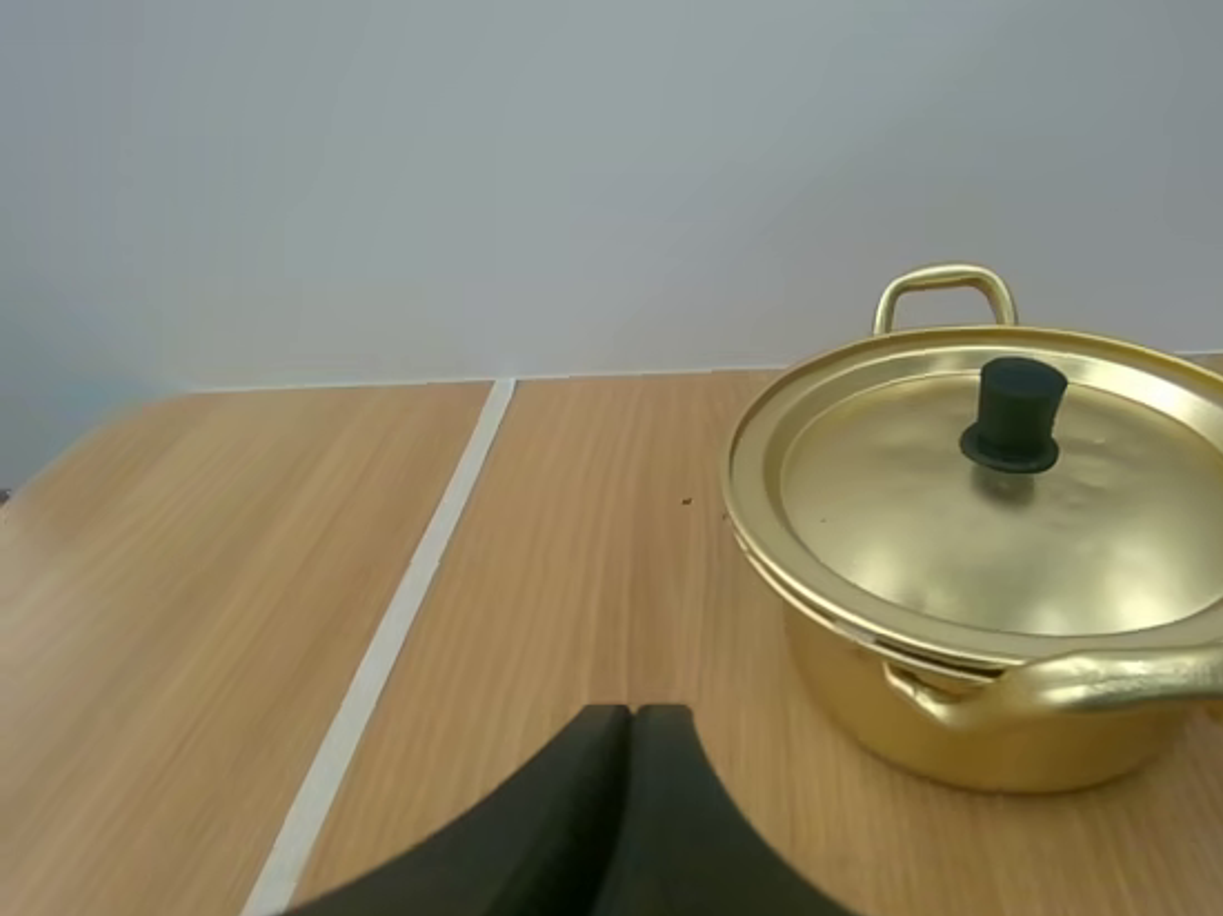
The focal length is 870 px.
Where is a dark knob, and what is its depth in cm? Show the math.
Pixel: (1019, 392)
Opposite edges: (1006, 470), (1020, 359)
Apparent span = sqrt((1020 - 1006)**2 + (470 - 359)**2) = 112 px
True span ~ 3.1 cm
Distance from the camera = focal length * true span / apparent span = 870 * 3.1 / 112 = 24.1 cm
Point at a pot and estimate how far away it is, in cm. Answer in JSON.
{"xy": [1039, 543], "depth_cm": 22.1}
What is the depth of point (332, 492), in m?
0.395
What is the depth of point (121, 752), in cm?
27.9
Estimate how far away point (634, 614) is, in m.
0.318
